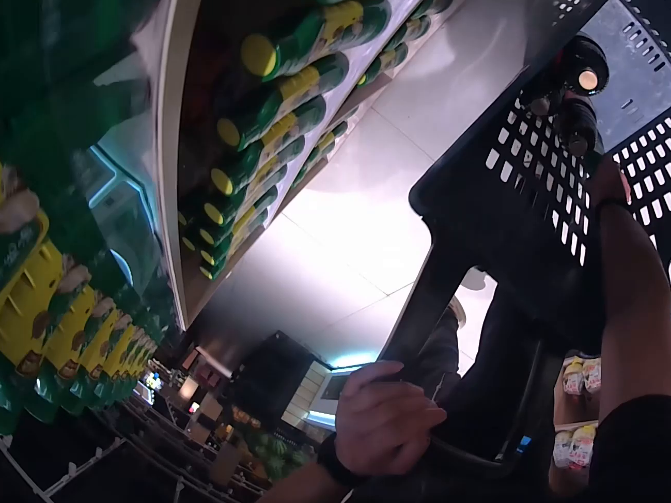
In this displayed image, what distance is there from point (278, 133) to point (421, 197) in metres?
0.226

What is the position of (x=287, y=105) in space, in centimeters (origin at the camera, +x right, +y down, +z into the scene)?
(-6.4, -17.5, 35.8)

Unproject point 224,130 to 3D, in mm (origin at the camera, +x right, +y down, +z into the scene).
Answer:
(-128, -133, 326)

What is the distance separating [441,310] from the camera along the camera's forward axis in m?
0.320

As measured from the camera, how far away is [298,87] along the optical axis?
35.9 centimetres

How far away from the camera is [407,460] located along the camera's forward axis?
24.4 centimetres

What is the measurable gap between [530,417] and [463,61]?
838 millimetres

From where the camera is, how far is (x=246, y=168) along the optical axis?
1.320ft

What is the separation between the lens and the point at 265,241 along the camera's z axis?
81.21 inches

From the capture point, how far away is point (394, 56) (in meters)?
0.620

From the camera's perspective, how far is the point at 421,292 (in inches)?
12.78

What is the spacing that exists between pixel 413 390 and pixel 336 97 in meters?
0.442

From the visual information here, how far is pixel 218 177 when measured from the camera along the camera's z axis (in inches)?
15.76

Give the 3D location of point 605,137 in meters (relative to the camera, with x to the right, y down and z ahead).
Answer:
(0.654, -0.296, 0.547)

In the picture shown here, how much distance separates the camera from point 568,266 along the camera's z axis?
412 millimetres
